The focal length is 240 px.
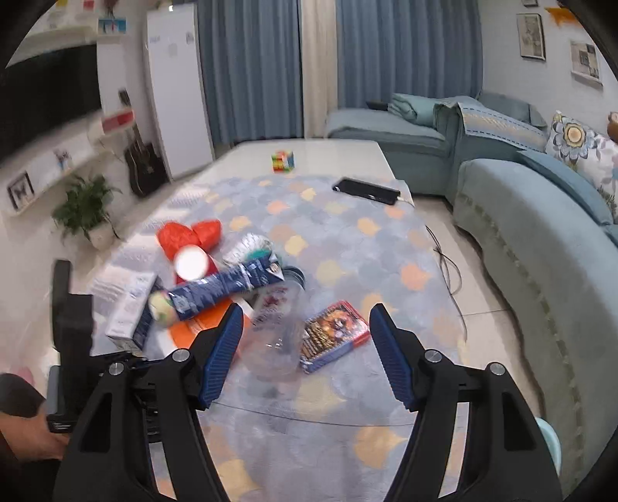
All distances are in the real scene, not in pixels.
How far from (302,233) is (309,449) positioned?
0.360 meters

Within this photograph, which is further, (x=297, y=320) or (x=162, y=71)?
(x=162, y=71)

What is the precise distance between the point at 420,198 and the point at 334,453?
1.457 m

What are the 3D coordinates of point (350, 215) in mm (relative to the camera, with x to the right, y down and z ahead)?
(86, -76, 492)

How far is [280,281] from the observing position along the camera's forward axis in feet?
0.890

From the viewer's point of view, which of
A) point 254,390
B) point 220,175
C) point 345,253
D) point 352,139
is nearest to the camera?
point 254,390

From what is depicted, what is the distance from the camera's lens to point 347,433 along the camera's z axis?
0.603 ft

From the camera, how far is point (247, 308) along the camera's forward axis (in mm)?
260

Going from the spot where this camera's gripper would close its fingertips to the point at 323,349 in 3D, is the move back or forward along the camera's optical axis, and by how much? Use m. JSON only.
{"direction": "forward", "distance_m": 0.116}

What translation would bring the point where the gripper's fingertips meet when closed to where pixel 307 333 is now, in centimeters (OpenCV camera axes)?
(-0.3, 5.9, 13.5)

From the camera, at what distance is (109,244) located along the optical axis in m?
1.169

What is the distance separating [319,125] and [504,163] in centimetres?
167.9

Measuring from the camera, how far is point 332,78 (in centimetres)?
173.8

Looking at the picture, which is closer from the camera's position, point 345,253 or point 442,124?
point 345,253

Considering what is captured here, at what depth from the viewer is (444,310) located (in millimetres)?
291

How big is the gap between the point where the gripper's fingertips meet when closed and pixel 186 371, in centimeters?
7.7

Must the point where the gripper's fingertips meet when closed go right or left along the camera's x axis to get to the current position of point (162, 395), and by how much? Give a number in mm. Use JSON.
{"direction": "left", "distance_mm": 44}

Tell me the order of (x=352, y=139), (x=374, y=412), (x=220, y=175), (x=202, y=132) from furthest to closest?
(x=202, y=132), (x=352, y=139), (x=220, y=175), (x=374, y=412)

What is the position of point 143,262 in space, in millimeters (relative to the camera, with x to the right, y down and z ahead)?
(-347, 24, 410)

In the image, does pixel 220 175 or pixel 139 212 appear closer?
pixel 220 175

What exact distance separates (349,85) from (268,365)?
227.6 cm

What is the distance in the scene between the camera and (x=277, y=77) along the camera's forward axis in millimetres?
1730

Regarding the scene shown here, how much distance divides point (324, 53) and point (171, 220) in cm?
204.5

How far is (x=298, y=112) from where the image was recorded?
1943mm

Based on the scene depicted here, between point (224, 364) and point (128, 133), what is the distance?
2.172 metres

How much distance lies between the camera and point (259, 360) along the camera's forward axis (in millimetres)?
206

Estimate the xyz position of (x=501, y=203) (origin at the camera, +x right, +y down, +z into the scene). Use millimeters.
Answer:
(753, -188, 691)
